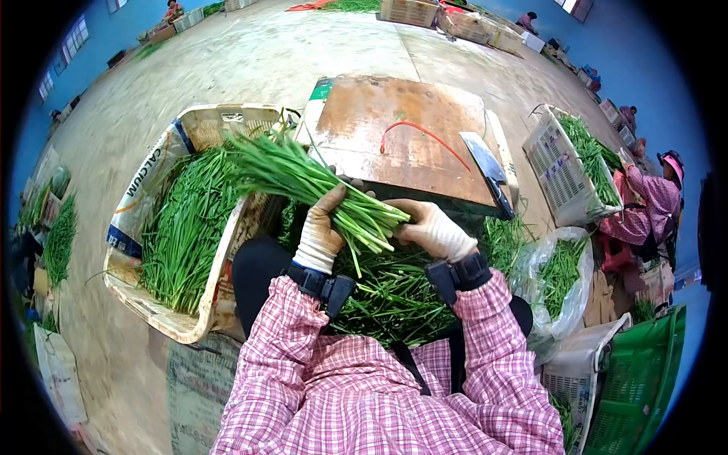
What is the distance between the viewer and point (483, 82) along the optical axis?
59.48 inches

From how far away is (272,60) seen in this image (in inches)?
50.99

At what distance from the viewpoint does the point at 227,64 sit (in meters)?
1.287

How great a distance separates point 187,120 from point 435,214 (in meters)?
0.893

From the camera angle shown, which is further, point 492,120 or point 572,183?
point 572,183

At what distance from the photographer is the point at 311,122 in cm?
52.7

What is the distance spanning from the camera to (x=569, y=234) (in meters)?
0.748

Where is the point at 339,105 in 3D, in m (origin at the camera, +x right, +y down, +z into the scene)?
(-0.063, -0.343, 0.558)

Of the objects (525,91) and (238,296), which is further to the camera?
(525,91)

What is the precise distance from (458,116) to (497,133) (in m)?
0.158

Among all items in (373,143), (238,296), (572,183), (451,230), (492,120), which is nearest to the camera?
(451,230)

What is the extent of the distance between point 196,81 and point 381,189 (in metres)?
1.851

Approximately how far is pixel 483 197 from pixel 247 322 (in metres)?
0.585

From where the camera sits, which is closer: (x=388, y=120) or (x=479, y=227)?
(x=388, y=120)

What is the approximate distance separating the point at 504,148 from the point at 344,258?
627mm

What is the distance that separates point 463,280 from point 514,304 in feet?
0.758

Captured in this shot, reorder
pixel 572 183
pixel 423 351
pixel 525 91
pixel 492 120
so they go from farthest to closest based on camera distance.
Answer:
pixel 525 91 → pixel 572 183 → pixel 492 120 → pixel 423 351

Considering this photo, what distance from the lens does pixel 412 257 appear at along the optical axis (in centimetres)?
60.7

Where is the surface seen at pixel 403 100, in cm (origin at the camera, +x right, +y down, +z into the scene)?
(12.3, -39.7, 60.6)

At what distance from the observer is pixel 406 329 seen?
640 millimetres

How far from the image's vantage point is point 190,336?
34.9 centimetres

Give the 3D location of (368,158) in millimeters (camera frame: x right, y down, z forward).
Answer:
(13, -168, 504)

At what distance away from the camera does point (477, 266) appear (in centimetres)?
31.1
